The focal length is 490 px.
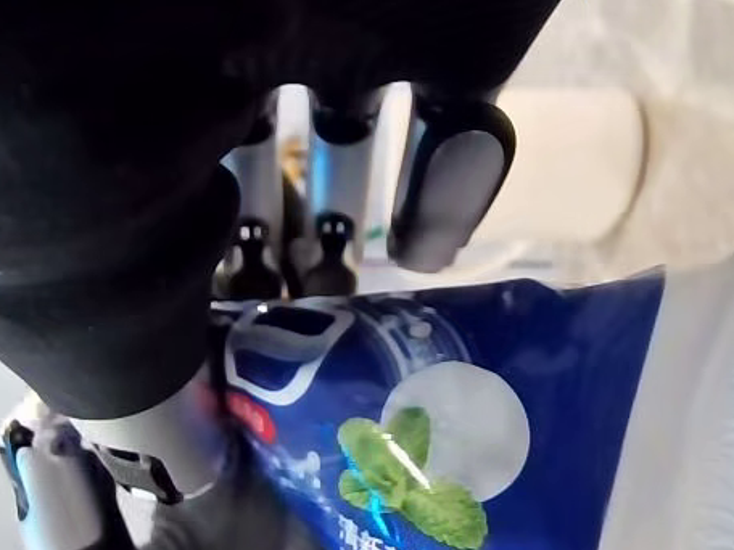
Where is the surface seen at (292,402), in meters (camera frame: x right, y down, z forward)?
(-0.014, 0.023, 0.086)

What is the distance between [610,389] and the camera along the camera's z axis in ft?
0.213

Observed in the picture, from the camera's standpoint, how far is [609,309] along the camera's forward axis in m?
0.068

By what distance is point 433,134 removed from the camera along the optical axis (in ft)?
0.276

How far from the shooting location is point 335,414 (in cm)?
8.2

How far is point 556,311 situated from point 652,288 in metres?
0.011

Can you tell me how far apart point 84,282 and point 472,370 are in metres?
0.055

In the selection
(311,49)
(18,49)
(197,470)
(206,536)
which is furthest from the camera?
(206,536)

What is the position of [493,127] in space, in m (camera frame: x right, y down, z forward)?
(0.020, -0.024, 0.085)

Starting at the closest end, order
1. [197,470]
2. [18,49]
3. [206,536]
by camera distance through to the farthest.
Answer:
[18,49], [197,470], [206,536]

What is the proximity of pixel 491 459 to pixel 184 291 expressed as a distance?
0.165 feet

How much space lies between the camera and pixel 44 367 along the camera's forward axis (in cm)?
6.8

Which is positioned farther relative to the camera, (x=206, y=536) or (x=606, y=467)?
(x=206, y=536)

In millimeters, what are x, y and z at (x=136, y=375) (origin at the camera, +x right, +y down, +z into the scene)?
(-38, 16, 75)

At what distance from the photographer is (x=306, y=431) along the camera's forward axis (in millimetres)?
86

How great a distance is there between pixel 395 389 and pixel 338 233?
73 mm

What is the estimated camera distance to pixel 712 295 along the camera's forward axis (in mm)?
63

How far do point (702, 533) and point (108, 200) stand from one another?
76mm

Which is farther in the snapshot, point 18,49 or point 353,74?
point 353,74

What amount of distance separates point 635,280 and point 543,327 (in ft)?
0.042

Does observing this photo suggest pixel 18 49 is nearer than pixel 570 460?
Yes

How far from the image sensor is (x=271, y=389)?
86 millimetres

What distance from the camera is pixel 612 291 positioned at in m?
0.070
